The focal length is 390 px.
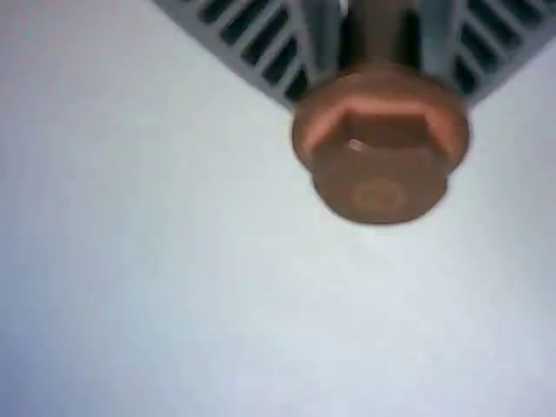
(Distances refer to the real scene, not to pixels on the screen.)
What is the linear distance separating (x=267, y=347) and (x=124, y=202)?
0.129 m

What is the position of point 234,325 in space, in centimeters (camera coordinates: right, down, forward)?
(-2.8, 7.6, 25.5)

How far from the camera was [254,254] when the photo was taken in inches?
9.12

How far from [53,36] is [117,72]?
33 millimetres

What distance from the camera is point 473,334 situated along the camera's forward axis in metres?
0.242

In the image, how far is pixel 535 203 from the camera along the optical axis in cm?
20.6

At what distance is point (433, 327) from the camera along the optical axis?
0.242 m

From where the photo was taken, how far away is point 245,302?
24.7 centimetres

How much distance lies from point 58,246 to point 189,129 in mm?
113

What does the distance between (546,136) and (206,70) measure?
0.554 feet

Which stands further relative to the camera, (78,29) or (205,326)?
(205,326)

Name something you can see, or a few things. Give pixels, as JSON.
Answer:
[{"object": "copper bolt", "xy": [378, 156]}]

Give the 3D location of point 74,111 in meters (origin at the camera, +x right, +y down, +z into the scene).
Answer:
(-0.105, -0.050, 0.204)

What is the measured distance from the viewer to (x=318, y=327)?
0.819ft

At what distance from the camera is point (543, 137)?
0.630 ft

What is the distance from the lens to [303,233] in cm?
22.4
